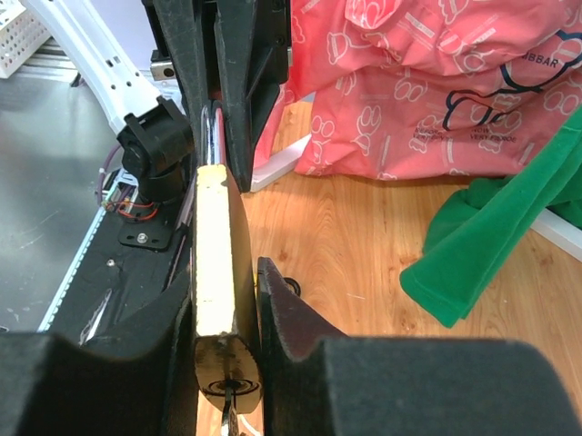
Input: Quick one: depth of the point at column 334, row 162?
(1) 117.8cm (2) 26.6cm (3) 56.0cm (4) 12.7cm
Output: (3) 56.0cm
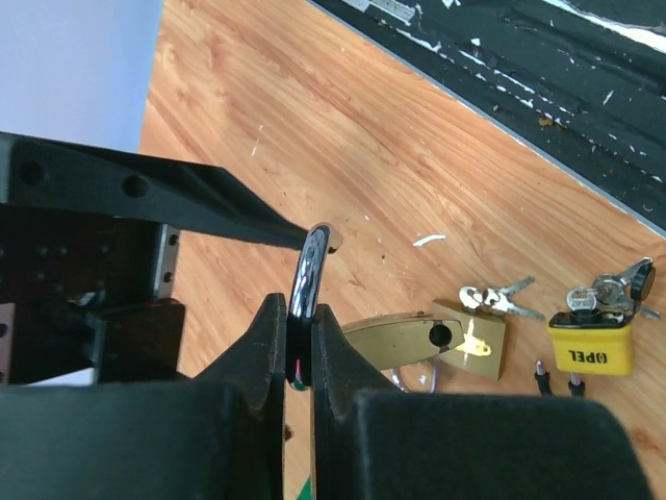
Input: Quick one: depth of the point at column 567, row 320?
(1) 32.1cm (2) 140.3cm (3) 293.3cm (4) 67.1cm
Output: (1) 32.1cm
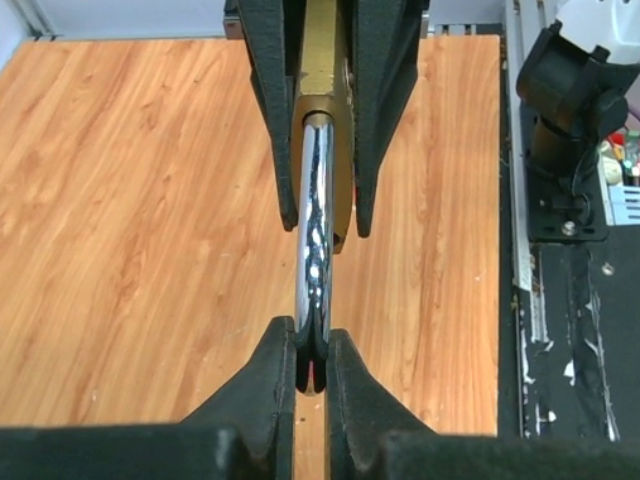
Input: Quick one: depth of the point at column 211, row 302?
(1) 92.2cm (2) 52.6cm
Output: (2) 52.6cm
